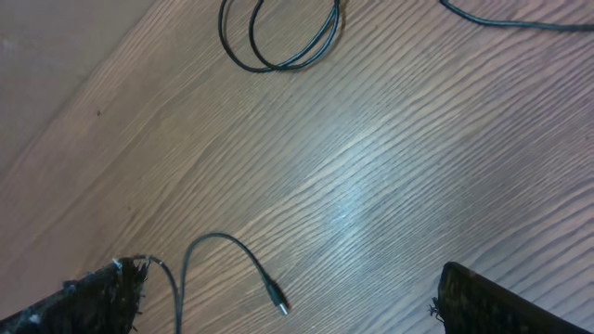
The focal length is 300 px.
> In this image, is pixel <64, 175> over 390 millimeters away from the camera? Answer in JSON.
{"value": true}
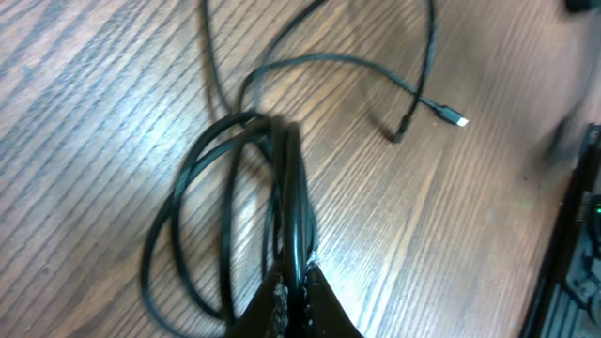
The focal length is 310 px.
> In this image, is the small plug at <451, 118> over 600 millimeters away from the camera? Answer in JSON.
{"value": false}
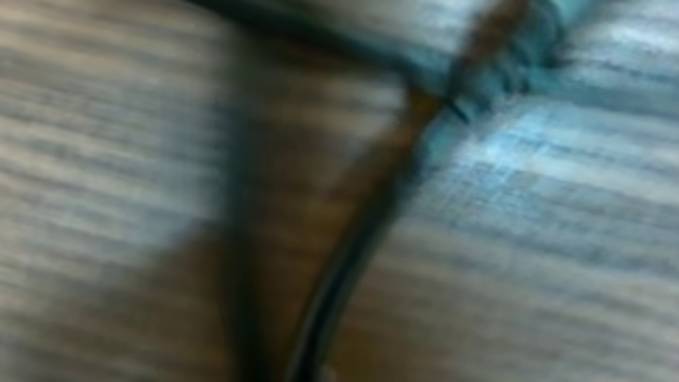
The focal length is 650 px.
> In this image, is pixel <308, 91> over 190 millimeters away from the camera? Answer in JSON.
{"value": false}
